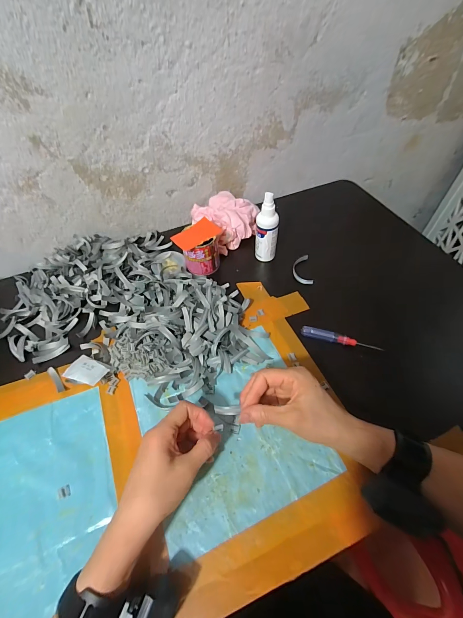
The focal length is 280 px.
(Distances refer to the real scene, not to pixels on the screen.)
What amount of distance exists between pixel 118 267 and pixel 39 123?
8.96 inches

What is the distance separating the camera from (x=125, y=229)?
1.913ft

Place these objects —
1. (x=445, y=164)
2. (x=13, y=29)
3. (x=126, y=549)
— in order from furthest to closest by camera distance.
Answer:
(x=445, y=164) > (x=13, y=29) > (x=126, y=549)

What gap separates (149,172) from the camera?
1.716ft

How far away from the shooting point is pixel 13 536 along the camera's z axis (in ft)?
0.97

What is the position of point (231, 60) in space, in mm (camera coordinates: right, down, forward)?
(-1, -389, 452)

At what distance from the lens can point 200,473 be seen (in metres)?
0.33

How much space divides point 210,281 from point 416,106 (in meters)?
0.63

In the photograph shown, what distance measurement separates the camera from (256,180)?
24.51 inches

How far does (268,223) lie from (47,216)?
0.40 metres

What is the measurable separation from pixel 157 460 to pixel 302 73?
0.65 m

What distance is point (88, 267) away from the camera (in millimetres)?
498

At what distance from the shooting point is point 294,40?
0.47m

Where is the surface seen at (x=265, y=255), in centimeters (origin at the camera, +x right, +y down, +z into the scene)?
(6.4, -10.0, 53.4)

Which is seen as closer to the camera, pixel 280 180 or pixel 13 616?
pixel 13 616

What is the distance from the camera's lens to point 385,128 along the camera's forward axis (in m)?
0.66

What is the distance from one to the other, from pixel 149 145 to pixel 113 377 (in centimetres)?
39.5

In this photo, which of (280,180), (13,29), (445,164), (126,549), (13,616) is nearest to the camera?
(126,549)

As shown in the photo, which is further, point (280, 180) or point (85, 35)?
point (280, 180)

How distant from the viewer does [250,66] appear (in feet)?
1.53

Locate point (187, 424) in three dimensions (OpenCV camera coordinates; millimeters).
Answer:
(-53, 138, 325)

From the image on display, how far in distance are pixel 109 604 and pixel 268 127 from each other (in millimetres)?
704
